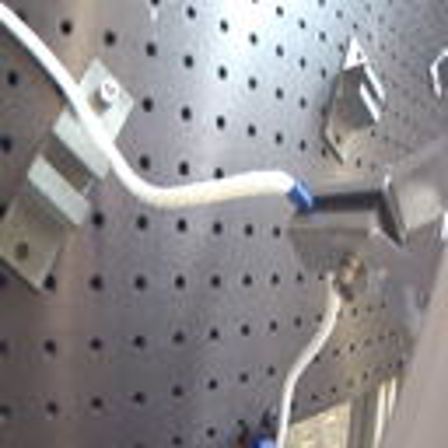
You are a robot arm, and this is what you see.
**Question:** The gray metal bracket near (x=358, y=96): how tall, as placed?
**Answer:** It stands 2.9 cm high.

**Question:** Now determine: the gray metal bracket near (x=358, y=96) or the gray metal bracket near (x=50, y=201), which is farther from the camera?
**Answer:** The gray metal bracket near (x=358, y=96) is further.

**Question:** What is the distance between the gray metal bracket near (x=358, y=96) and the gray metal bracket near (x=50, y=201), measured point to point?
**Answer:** Around 22.8 cm, point to point.

